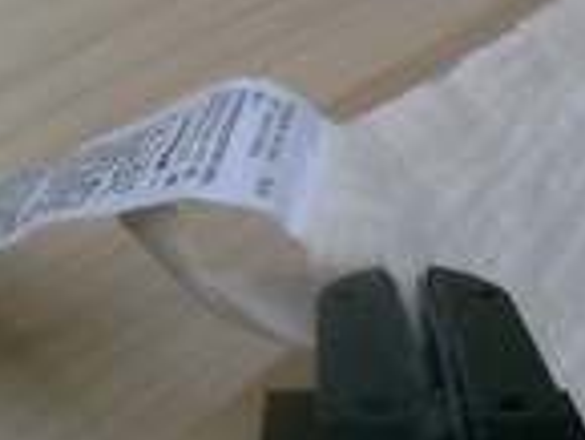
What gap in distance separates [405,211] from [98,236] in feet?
0.209

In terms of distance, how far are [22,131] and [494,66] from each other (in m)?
0.099

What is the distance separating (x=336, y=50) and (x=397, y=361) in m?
0.146

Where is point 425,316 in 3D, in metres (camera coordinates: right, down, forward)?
(0.016, 0.012, 0.107)

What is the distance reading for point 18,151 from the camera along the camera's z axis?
0.182 metres

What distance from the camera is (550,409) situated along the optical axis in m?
0.078

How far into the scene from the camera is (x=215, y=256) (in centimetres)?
17.7

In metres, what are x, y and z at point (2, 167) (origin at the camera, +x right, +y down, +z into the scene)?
(-0.058, -0.010, 0.179)

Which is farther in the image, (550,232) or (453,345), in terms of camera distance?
(550,232)

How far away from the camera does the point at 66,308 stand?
16.2 cm

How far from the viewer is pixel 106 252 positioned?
17.1 cm

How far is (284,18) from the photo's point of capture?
8.85 inches

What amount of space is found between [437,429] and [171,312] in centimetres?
8.7

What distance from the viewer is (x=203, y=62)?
209 millimetres

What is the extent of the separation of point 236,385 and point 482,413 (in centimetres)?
8.8

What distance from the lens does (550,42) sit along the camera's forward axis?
19.3cm

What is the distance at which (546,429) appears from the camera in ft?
0.252

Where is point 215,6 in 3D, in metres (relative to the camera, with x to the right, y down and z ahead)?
(-0.019, -0.052, 0.222)
